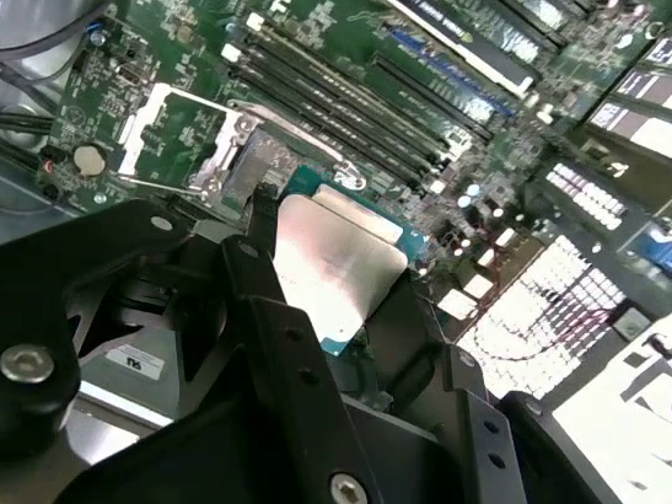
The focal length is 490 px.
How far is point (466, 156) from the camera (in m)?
0.315
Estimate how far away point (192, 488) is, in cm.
6.2
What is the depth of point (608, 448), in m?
0.474
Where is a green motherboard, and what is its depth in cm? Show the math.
Position in the image: (415, 101)
Opposite edges: (57, 119), (584, 119)
Span in the image = 584 - 57 = 527 px
Physical span: about 33.4 cm
Distance = focal length * physical span / span in the image = 490 * 33.4 / 527 = 31.1 cm
